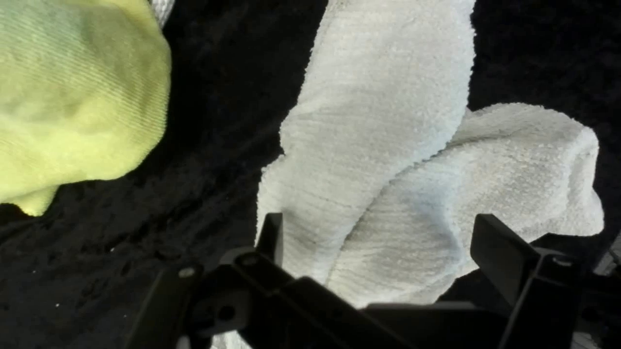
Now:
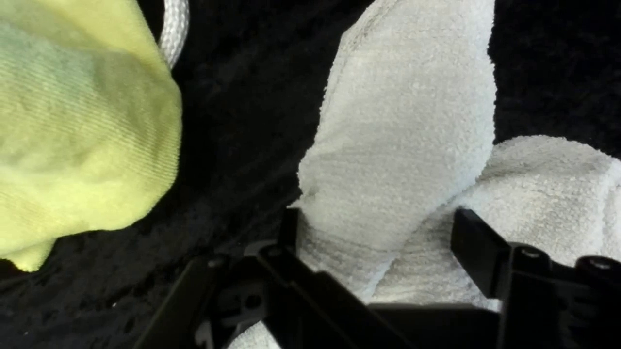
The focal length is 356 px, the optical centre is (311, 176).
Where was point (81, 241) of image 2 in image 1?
[81, 190]
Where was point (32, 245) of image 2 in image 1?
[34, 191]
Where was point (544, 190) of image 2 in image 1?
[514, 155]
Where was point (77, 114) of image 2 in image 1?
[66, 66]
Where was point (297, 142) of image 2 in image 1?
[283, 102]
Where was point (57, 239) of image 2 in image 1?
[59, 187]
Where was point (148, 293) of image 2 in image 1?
[143, 240]
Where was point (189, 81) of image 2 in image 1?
[181, 38]
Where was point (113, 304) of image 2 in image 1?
[111, 249]
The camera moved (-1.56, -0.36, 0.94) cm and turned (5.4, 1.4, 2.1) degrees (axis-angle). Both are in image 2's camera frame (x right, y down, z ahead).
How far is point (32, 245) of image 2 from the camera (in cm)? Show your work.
In image 1: (34, 191)
Lens distortion: small
Corrected for the turn = (34, 191) rotated by (-5.4, -1.4, -2.1) degrees = (18, 236)
Shift in x = 18 - 32 = -14 px
Pixels from centre = 18 - 311 = -293 px
Depth = (focal length * move right - pixels from centre * move ahead) / shift = (356 * (-1.56) - (-293) * 0.94) / (-14) = (-555.36 - (-275.42)) / (-14) = -279.94 / (-14) = 20.0 cm
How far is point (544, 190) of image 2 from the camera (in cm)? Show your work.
In image 1: (514, 155)
Lens distortion: small
Corrected for the turn = (514, 155) rotated by (-5.4, -1.4, -2.1) degrees = (502, 181)
Shift in x = 502 - 544 = -42 px
Pixels from centre = 502 - 311 = 191 px
Depth = (focal length * move right - pixels from centre * move ahead) / shift = (356 * (-1.56) - 191 * 0.94) / (-42) = (-555.36 - 179.54) / (-42) = -734.9 / (-42) = 17.5 cm
